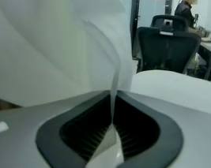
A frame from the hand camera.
Of the two, the office chair at (164,49) and pixel (144,74), the farther is the office chair at (164,49).
From where the picture was taken, pixel (200,0) is about 153.9 cm away.
The estimated distance from the office chair at (164,49) to pixel (184,9) is 95.2 cm.
The additional distance from the camera to pixel (192,10), beyond pixel (175,56), is 100.7 cm.
The distance from the camera to pixel (197,58) exceeds that to pixel (158,31) by 109.2 cm.
From the lens, pixel (184,9) is about 118.2 cm away.
